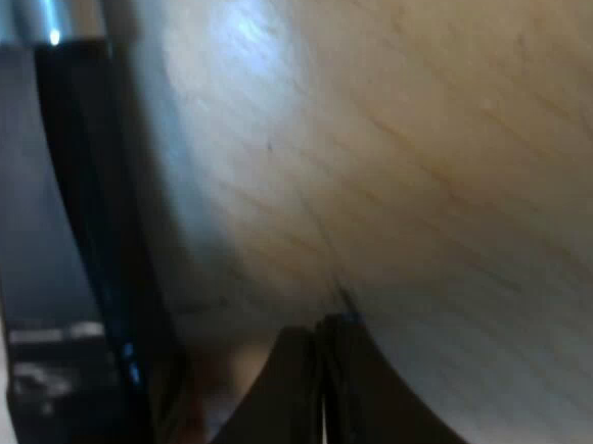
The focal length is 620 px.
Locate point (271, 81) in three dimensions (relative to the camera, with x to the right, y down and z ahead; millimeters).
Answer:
(-4, -25, 111)

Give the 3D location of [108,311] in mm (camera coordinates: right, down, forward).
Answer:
(-30, 15, 102)

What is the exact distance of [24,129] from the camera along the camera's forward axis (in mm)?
94

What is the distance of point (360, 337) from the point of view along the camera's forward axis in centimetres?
10.7

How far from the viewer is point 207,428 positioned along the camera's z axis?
0.140 m

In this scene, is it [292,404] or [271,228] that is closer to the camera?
[292,404]

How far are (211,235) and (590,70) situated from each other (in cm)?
7.4

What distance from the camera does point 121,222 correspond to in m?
0.105

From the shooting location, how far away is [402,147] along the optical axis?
11.3 centimetres

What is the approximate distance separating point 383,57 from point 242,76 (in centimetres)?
2.5

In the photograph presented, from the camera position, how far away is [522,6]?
4.08 inches

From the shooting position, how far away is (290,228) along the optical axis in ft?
0.397

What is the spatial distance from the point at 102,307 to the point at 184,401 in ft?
0.122

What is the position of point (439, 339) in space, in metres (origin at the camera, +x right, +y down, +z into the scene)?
(0.029, 0.024, 0.127)

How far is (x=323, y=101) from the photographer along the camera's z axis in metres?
0.112

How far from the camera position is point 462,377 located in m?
0.130

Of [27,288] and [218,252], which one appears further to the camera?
[218,252]

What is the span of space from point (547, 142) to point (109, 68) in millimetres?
77

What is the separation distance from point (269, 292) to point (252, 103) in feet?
0.126

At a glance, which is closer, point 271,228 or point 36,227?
point 36,227

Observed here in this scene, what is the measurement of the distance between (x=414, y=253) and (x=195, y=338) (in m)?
0.049
